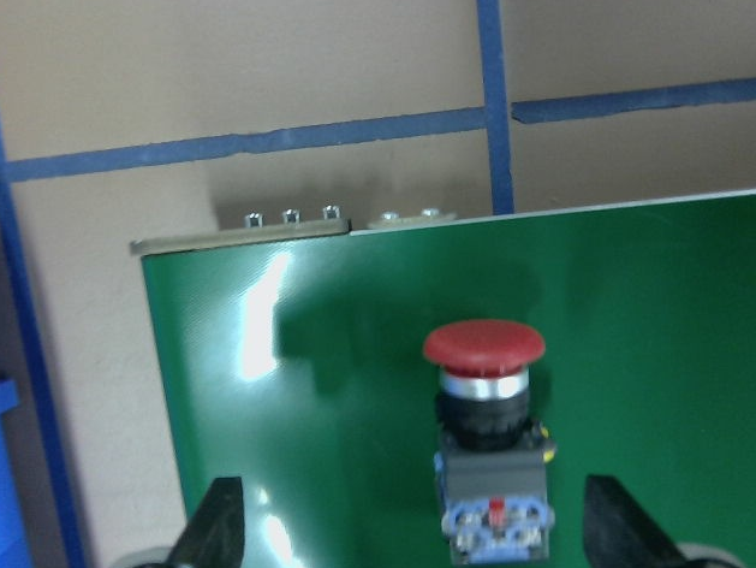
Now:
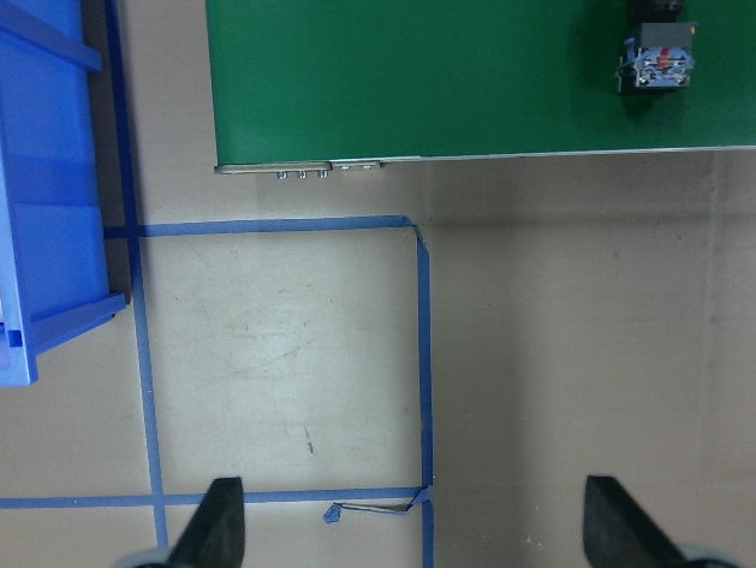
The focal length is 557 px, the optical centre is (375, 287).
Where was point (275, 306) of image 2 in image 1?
out of view
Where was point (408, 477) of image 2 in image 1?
out of view
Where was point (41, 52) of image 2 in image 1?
out of view
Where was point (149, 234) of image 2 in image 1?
out of view
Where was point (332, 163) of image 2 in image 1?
out of view
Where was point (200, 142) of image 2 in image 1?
[177, 492]
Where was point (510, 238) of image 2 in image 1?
out of view
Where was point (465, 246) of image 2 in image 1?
out of view
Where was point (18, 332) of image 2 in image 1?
out of view
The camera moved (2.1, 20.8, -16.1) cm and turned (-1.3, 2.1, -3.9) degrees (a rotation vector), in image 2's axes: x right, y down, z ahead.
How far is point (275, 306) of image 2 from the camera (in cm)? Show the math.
Match in image 1: out of view, so can't triangulate
Depth by eye: about 46.9 cm
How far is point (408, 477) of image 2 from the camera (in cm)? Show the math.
Match in image 1: out of view, so can't triangulate
Depth by eye: about 49.3 cm
